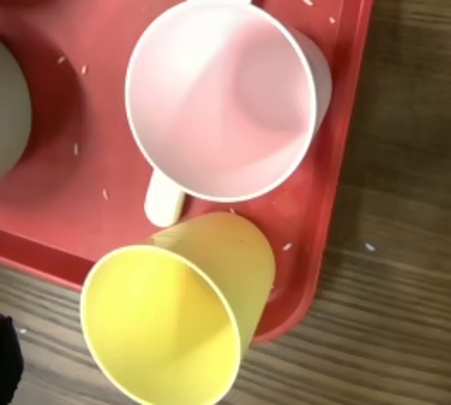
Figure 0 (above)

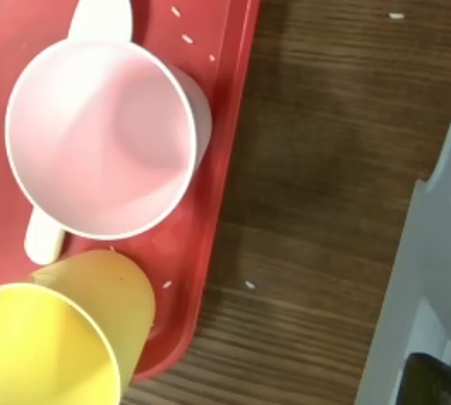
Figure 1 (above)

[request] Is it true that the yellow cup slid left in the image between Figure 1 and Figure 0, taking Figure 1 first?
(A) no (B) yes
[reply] (A) no
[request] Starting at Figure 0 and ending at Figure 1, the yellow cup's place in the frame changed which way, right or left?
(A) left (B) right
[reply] (A) left
